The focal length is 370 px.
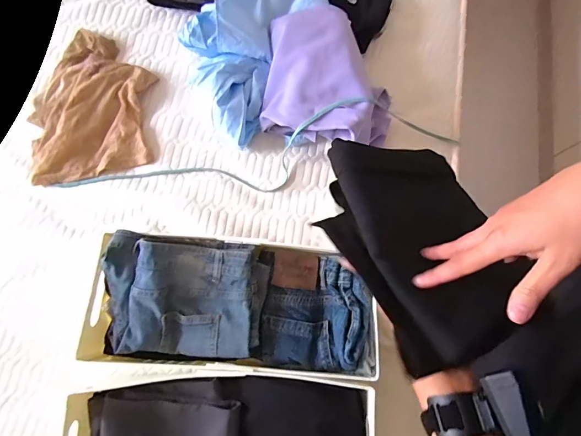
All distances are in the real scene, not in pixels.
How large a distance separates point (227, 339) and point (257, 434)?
156 mm

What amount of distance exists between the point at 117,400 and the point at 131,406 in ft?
0.08

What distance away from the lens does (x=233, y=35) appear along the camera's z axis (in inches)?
29.12

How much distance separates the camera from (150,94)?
81.6 cm

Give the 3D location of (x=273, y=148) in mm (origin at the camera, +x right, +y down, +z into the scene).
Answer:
(-36, -146, 779)

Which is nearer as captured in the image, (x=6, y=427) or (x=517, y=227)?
(x=517, y=227)

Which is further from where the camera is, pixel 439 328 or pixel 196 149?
pixel 196 149

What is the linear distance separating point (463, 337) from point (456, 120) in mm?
624

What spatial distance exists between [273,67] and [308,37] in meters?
0.09

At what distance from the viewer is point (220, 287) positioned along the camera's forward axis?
23.47 inches

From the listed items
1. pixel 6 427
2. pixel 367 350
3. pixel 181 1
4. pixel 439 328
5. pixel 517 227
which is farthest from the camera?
pixel 181 1

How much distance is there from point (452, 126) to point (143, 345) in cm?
74.1

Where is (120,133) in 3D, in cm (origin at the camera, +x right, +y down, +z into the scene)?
(-34.1, -16.9, 74.7)

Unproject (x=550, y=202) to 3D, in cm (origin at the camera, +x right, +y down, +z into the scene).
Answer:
(20.0, -1.2, 28.6)

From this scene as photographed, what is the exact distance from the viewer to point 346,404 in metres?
0.56

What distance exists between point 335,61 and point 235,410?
2.067ft

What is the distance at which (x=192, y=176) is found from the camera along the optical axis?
0.77 metres

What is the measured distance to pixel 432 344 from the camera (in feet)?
1.07

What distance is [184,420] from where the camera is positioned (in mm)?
594

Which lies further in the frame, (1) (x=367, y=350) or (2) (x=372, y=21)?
(2) (x=372, y=21)

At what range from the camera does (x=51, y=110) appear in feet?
2.49

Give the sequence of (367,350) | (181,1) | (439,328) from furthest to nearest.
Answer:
(181,1) > (367,350) > (439,328)

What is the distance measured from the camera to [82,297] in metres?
0.72
